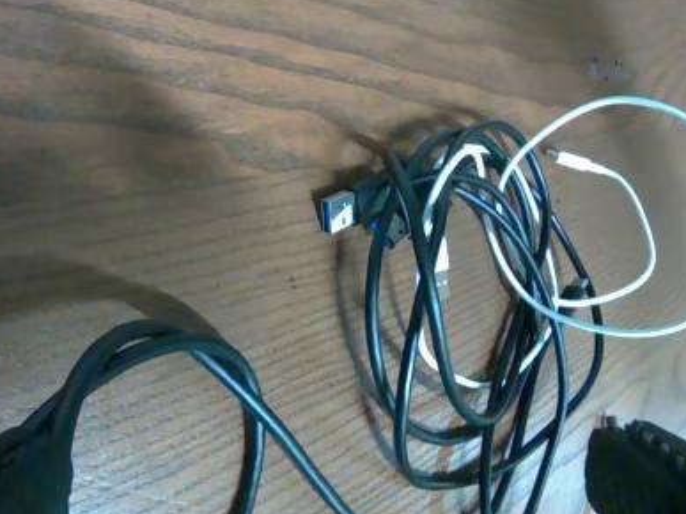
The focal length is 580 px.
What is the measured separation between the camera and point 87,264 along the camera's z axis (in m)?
0.14

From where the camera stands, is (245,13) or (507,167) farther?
(507,167)

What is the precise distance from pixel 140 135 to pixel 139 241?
29mm

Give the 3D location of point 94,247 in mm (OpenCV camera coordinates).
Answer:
(-63, -2, 144)

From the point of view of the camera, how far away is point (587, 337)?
1.133ft

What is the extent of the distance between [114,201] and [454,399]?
134 mm

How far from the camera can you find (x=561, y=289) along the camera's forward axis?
0.33 meters

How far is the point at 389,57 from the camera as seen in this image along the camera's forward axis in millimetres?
237

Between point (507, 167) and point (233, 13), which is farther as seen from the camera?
point (507, 167)

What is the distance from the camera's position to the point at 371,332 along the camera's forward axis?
198mm

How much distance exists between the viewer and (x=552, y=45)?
0.35 meters

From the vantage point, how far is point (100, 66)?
14.9 centimetres

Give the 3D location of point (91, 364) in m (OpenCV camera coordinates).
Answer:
(-0.056, 0.024, 0.126)

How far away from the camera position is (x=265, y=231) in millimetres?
183

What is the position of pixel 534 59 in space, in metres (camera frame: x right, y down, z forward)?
(0.110, -0.114, 0.333)

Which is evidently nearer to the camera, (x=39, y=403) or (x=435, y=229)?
(x=39, y=403)

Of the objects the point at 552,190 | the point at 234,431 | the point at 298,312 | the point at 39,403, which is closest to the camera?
the point at 39,403

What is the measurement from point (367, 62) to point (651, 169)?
33.6 cm

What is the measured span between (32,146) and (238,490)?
0.11 metres

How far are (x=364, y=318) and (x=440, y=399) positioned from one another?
0.182ft

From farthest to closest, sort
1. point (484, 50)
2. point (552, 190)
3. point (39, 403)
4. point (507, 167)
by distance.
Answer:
point (552, 190)
point (484, 50)
point (507, 167)
point (39, 403)

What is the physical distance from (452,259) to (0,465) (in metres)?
0.20

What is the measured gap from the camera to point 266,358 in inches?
7.03
